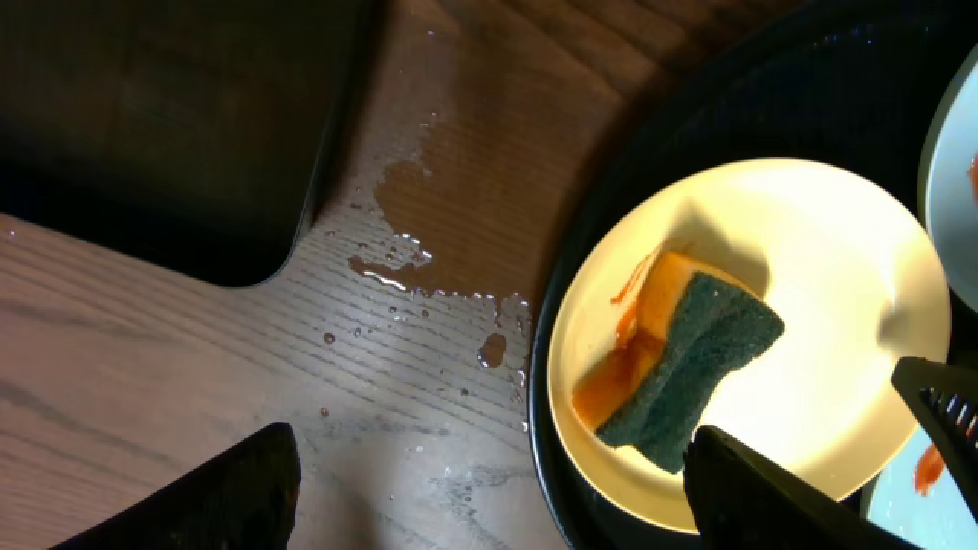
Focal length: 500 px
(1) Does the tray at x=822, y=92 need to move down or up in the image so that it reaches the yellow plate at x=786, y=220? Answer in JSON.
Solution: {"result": "down"}
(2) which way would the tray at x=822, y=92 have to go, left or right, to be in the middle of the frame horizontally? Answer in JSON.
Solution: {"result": "left"}
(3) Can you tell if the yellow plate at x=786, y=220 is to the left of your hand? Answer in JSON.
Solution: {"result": false}
